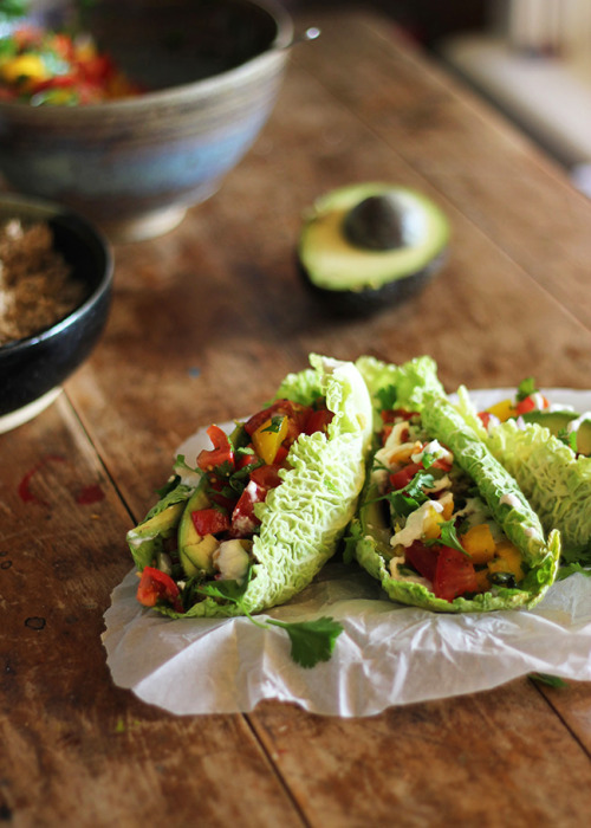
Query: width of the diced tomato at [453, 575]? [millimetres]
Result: Approximately 17 millimetres.
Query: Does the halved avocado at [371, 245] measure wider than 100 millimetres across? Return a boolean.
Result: false
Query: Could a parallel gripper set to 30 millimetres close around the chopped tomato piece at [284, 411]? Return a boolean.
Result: true
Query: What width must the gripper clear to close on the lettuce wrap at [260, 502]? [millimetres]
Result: My estimate is 70 millimetres.
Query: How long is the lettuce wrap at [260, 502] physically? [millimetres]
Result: around 130 millimetres
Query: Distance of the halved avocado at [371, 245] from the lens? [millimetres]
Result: Maybe 854 millimetres.
